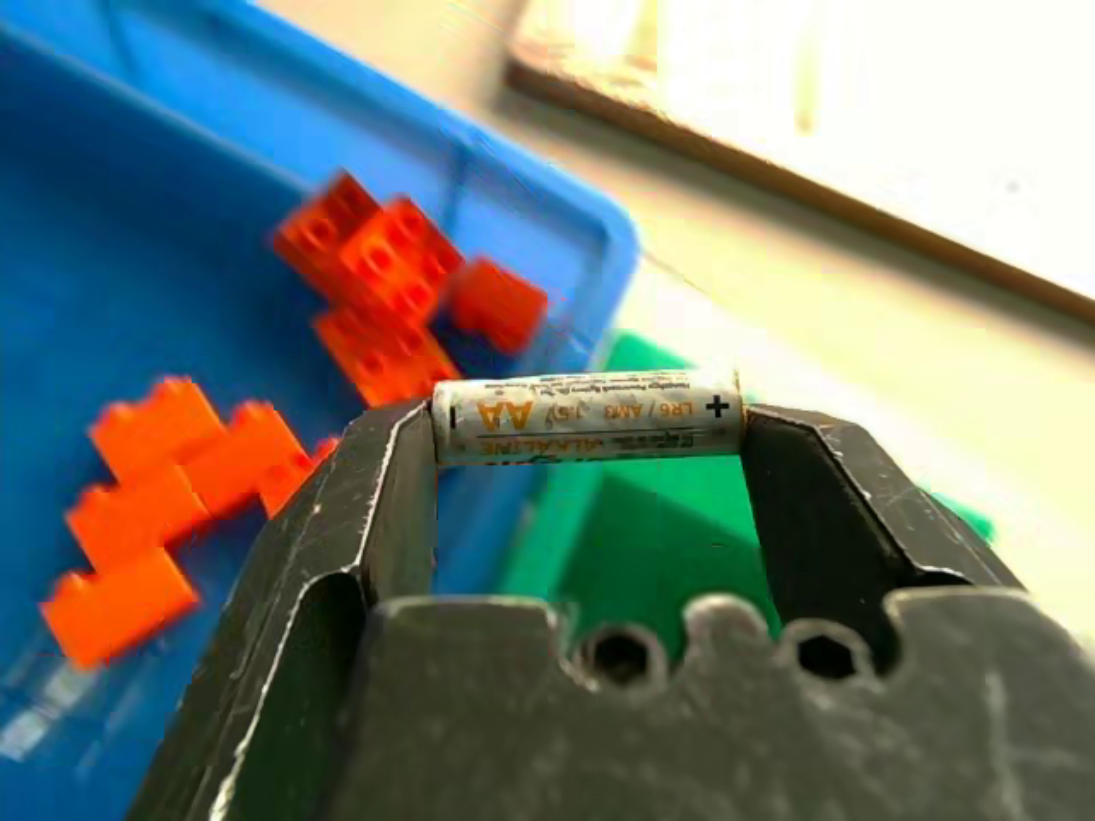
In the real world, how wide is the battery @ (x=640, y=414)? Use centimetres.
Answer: 1.4 centimetres.
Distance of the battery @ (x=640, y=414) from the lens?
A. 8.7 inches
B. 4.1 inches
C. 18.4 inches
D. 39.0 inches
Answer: B
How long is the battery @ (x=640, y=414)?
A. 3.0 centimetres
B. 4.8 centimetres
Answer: B
